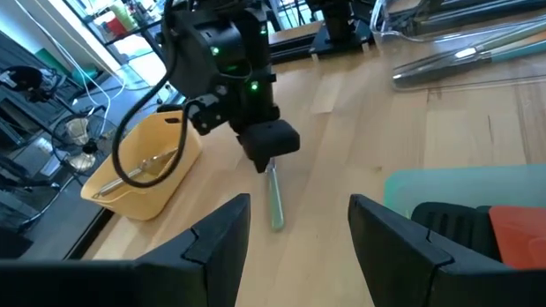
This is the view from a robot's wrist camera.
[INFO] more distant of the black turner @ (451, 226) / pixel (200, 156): pixel (200, 156)
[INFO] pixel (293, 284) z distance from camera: 12 in
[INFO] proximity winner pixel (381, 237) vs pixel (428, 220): pixel (381, 237)
